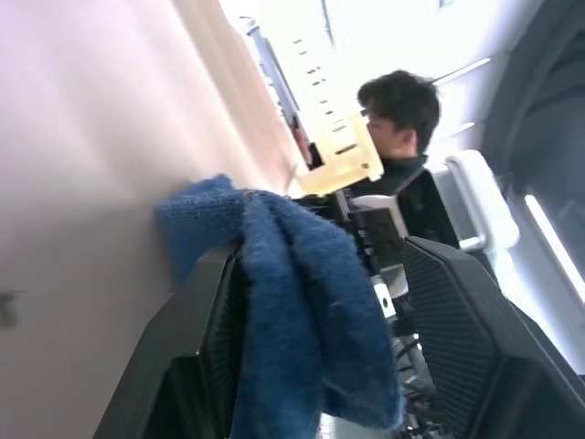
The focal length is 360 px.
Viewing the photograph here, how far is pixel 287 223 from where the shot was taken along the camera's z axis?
0.10m

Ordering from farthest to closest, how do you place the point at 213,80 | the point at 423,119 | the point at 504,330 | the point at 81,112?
1. the point at 423,119
2. the point at 213,80
3. the point at 81,112
4. the point at 504,330

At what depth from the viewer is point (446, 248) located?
8.8 centimetres

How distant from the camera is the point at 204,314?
6.6cm

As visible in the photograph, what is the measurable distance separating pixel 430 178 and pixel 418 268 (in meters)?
0.07

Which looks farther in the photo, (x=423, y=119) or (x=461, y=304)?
(x=423, y=119)

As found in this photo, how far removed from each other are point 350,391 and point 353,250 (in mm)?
35

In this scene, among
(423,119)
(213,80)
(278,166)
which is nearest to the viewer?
(213,80)

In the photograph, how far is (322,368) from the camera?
3.66 inches

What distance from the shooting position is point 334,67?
1.011ft

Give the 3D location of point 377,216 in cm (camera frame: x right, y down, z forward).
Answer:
(4.3, -0.3, 18.4)

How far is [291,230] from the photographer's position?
0.319 ft

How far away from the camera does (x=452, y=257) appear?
80 millimetres

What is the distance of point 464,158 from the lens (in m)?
0.15

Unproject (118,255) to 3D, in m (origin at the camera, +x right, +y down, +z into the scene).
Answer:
(-0.056, 0.011, 0.115)

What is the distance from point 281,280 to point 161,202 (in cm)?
8.1

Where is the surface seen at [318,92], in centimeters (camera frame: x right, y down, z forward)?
(2.3, -11.7, 32.2)

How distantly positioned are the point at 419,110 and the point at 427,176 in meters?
0.85

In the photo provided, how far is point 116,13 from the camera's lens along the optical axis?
189 millimetres

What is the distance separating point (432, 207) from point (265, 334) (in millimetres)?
104

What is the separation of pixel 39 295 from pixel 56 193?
0.03m

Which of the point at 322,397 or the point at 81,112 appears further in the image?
the point at 81,112

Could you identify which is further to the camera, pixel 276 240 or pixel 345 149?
pixel 345 149
